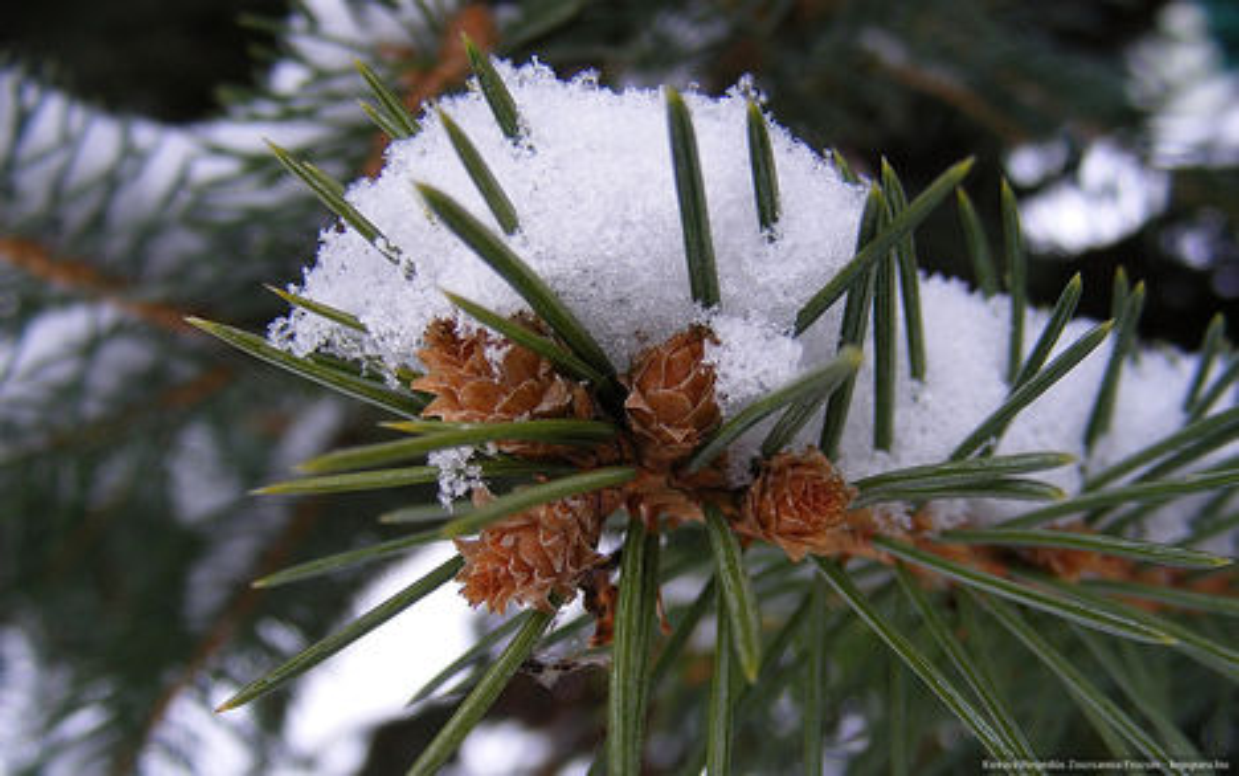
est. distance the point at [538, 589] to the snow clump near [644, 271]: 0.9 inches
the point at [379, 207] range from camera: 3.8 inches
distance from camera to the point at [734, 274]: 3.8 inches
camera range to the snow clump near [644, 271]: 3.8 inches
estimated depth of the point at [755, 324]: 3.7 inches
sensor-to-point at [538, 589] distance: 3.7 inches
